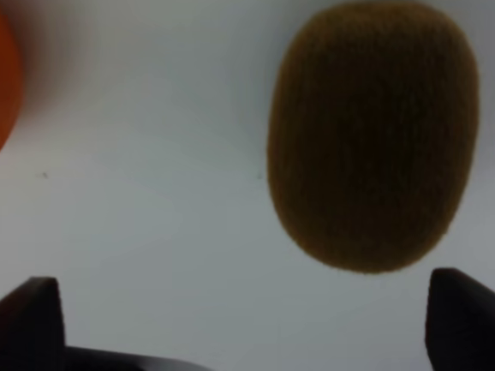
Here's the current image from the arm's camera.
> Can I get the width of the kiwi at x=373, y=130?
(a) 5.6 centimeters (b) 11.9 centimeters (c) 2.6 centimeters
(a)
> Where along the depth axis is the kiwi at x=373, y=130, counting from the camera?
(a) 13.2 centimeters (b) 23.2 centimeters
(a)
